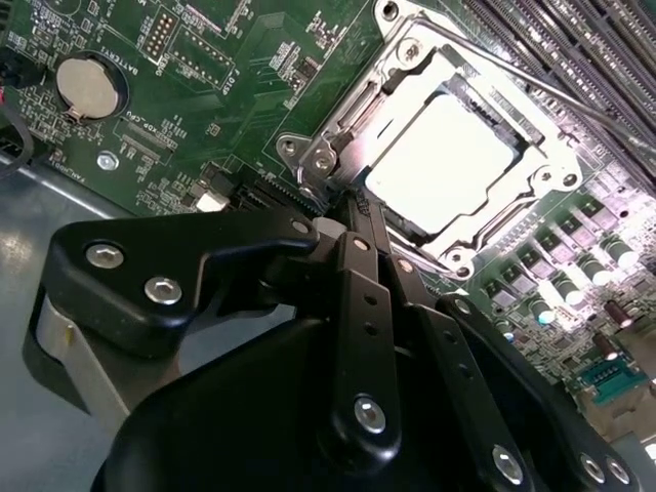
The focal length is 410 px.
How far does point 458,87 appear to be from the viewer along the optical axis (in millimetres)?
136

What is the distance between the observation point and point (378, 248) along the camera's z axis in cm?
13.1

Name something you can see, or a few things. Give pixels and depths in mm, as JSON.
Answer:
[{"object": "cpu", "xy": [442, 168], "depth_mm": 148}, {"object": "green motherboard", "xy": [205, 93], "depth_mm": 143}, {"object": "round coin battery", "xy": [86, 86], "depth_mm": 135}]

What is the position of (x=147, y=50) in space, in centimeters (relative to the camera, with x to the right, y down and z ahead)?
(-6.0, -6.4, 13.5)

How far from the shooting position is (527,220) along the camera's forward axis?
6.64 inches

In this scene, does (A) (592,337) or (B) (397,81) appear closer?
(B) (397,81)

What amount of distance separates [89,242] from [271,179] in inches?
3.54

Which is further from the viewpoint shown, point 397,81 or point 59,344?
point 397,81

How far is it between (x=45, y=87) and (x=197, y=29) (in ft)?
0.196

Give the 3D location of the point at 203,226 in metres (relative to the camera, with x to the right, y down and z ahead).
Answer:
(-0.030, -0.004, 0.097)

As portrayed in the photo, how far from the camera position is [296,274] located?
0.365 ft

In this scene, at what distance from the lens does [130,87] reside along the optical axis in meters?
0.142

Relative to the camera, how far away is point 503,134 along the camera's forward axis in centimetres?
14.5

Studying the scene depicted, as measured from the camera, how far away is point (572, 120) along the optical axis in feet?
0.477

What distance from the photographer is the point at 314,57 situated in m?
0.136

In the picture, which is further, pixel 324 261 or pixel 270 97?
pixel 270 97

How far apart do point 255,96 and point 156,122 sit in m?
0.038
